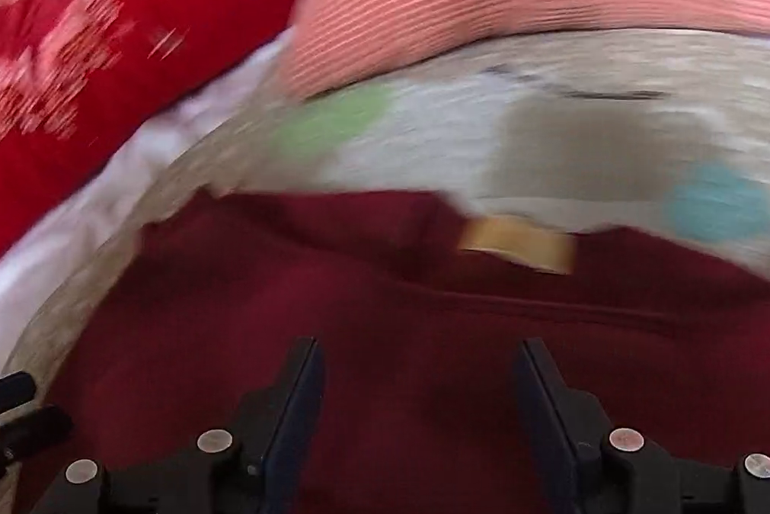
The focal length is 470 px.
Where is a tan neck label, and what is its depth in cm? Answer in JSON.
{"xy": [515, 243], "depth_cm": 20.3}
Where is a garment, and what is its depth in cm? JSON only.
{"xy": [484, 453], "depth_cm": 13.5}
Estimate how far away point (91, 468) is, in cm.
6.3
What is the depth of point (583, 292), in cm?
18.0
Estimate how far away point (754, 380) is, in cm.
12.0
